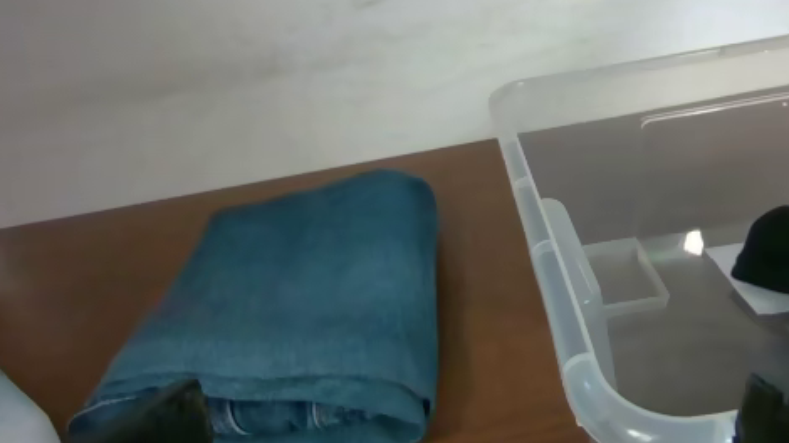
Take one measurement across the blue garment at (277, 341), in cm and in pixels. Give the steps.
True size ≈ 19.0 cm
Endpoints: (100, 386), (435, 301)
Size in the image = √((435 - 100)² + (386 - 301)²) = 346 px
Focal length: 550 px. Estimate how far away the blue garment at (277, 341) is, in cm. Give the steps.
Distance = focal length · true size / size in the image = 550 · 19.0 / 346 = 30.2 cm
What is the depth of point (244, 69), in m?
0.573
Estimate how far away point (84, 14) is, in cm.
53.7
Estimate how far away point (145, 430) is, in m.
0.077
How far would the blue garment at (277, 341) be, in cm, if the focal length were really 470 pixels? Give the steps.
Distance = focal length · true size / size in the image = 470 · 19.0 / 346 = 25.8 cm
